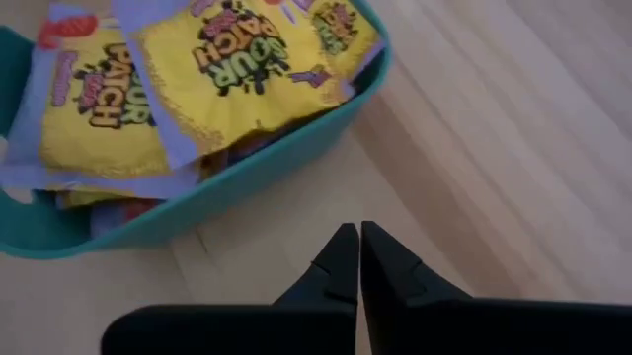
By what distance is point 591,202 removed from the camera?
176mm

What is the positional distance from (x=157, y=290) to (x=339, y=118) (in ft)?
0.381

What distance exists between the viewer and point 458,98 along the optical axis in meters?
0.191

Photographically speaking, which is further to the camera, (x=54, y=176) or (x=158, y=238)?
(x=158, y=238)

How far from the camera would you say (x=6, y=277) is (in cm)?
14.8

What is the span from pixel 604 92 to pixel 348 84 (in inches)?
7.11

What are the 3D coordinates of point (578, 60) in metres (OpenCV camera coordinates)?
(0.167, -0.076, 0.204)

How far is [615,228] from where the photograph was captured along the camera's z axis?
172mm

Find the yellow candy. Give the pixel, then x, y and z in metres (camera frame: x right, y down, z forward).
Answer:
(247, 59), at (-0.028, -0.046, 0.124)

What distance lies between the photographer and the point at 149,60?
122 mm

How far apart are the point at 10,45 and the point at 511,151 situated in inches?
9.51

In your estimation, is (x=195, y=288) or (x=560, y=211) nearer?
(x=195, y=288)

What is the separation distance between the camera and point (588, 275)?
163 millimetres

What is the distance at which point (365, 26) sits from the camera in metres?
0.130

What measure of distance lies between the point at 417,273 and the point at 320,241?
3.80 inches

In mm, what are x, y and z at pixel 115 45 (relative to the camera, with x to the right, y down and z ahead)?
(-83, -55, 130)

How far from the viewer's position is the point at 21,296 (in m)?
0.146

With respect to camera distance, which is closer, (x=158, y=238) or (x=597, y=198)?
(x=158, y=238)
